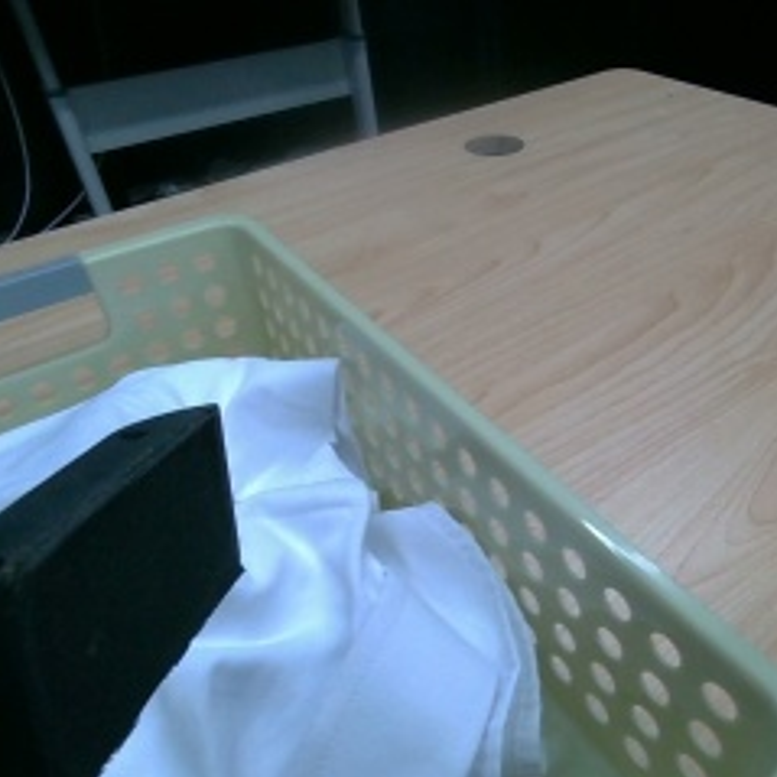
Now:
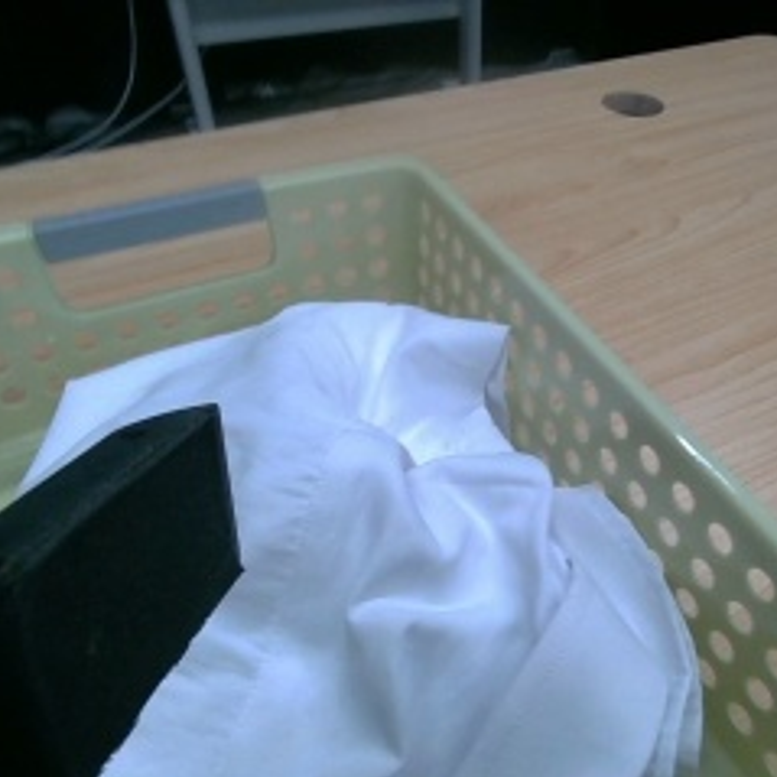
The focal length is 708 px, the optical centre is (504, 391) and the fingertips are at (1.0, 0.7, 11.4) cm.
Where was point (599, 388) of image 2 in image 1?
[421, 406]
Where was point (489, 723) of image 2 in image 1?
[303, 750]
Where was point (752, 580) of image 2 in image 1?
[568, 562]
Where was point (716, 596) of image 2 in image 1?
[548, 586]
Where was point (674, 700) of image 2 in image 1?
[501, 696]
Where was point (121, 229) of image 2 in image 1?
out of view
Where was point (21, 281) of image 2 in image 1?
out of view
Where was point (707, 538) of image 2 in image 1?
[526, 530]
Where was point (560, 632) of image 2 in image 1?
[369, 644]
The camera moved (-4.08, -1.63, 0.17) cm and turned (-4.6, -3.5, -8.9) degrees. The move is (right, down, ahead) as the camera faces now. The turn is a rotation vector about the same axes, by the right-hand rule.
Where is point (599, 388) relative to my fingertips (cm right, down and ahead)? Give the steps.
Same point in image 1: (421, 406)
Lens distortion: small
Corrected for the turn = (421, 406) rotated by (4.6, 3.5, 8.9) degrees = (467, 340)
Disparity in x = 467 - 599 = -132 px
Pixels from centre = 467 - 504 = -37 px
Depth = (focal length * move right - pixels from centre * move ahead) / disparity = (708 * (-4.08) - (-37) * 0.17) / (-132) = (-2888.64 - (-6.29)) / (-132) = -2882.35 / (-132) = 21.8 cm
Right of the camera = (x - centre x) * depth / focal length = (599 - 504) * 21.8 / 708 = 2.9 cm
Down from the camera = (y - centre y) * depth / focal length = (388 - 391) * 21.8 / 708 = -0.1 cm
From the fingertips = (right, down, depth) - fingertips = (2.9, -0.1, 21.8) - (1.0, 0.7, 11.4) = (1.9, -0.8, 10.4) cm
Between the fingers? no
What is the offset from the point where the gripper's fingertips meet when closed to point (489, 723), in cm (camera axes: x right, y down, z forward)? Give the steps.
Same point in image 1: (303, 750)
Lens distortion: small
Corrected for the turn = (303, 750) rotated by (4.6, 3.5, 8.9) degrees = (309, 646)
Disparity in x = 309 - 489 = -180 px
Pixels from centre = 309 - 504 = -195 px
Depth = (focal length * move right - pixels from centre * move ahead) / disparity = (708 * (-4.08) - (-195) * 0.17) / (-180) = (-2888.64 - (-33.15)) / (-180) = -2855.49 / (-180) = 15.9 cm
Right of the camera = (x - centre x) * depth / focal length = (489 - 504) * 15.9 / 708 = -0.3 cm
Down from the camera = (y - centre y) * depth / focal length = (723 - 391) * 15.9 / 708 = 7.5 cm
From the fingertips = (right, down, depth) - fingertips = (-0.3, 7.5, 15.9) - (1.0, 0.7, 11.4) = (-1.3, 6.8, 4.5) cm
Between the fingers? no
